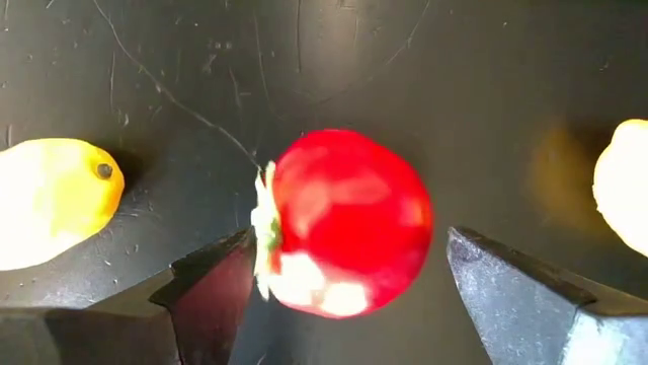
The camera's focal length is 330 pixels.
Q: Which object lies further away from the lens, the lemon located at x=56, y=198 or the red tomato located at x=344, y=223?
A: It's the lemon.
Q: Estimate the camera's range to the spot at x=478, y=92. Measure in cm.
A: Roughly 15.6 centimeters.
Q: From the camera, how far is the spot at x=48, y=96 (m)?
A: 0.151 meters from the camera.
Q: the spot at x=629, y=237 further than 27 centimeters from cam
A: nope
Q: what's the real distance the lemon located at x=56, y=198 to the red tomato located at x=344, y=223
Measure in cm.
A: approx 11.4 centimeters
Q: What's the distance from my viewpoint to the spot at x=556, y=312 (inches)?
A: Close to 2.4 inches.
